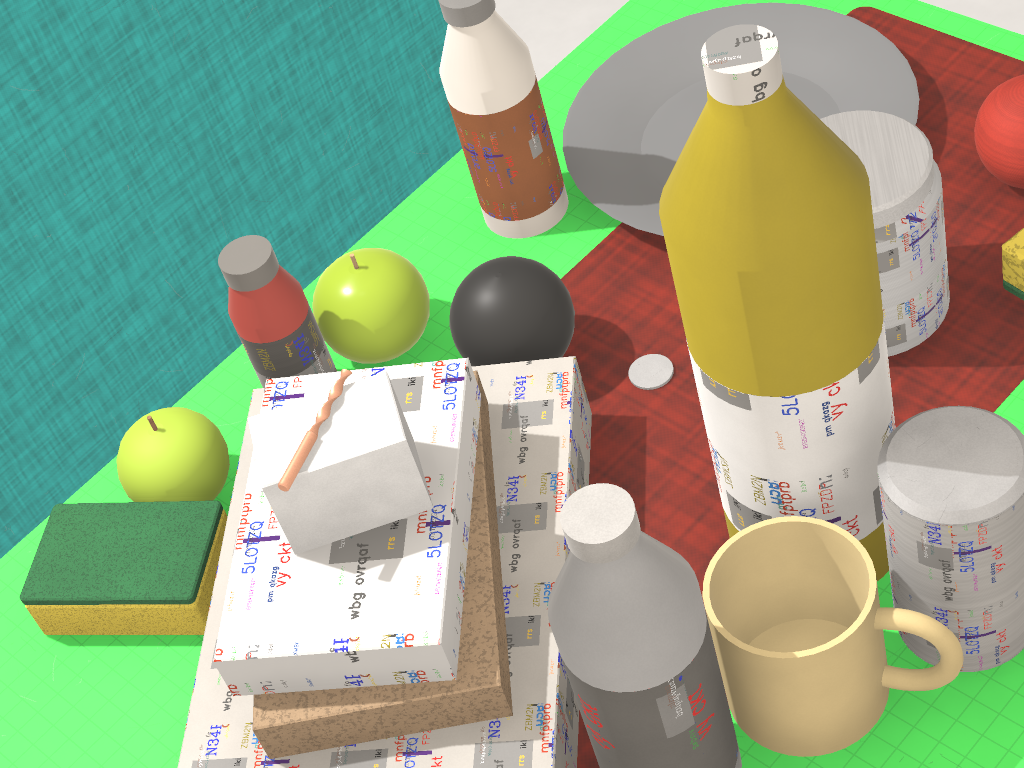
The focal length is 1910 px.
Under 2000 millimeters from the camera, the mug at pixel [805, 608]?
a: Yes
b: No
a

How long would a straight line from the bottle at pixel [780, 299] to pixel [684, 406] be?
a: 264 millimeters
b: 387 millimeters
a

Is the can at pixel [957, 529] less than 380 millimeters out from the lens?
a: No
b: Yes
a

